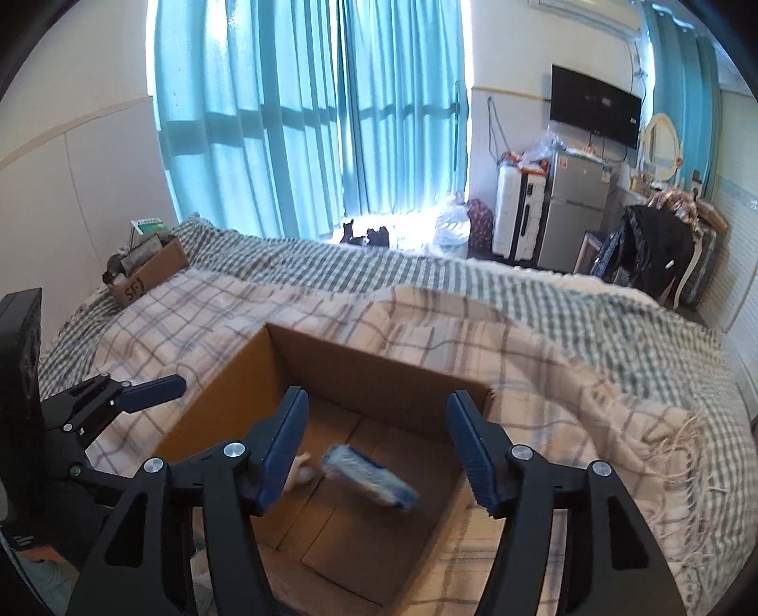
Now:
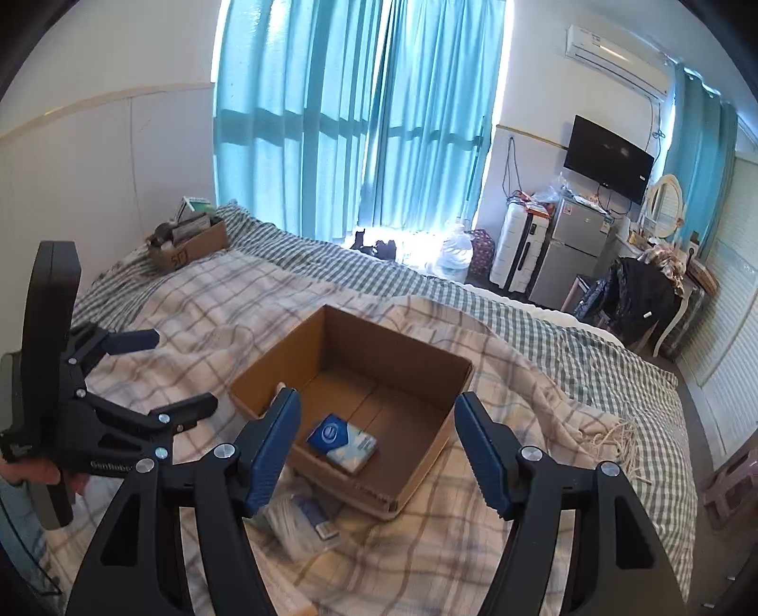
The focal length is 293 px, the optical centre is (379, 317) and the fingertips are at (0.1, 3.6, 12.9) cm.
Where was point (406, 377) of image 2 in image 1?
[393, 411]
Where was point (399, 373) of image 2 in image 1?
[383, 406]
